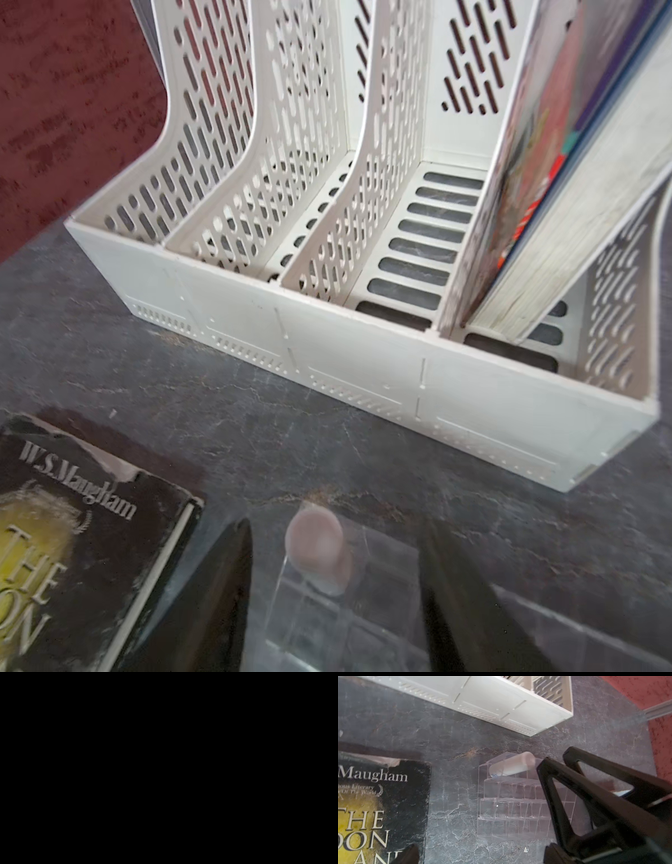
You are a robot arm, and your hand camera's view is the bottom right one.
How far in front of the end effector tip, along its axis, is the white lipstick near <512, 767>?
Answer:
0.099 meters.
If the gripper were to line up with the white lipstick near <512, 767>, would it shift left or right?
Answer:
Right.
